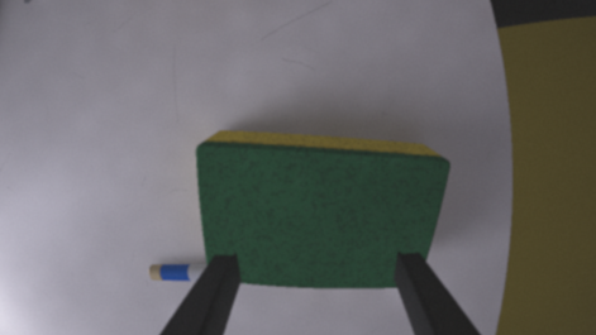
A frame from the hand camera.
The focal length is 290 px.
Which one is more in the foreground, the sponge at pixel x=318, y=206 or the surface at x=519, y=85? The sponge at pixel x=318, y=206
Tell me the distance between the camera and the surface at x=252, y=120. 13.8cm
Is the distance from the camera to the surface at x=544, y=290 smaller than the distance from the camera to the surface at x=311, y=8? No
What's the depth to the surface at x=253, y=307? 17.6cm
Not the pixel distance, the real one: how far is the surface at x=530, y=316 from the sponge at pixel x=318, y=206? 167.7cm
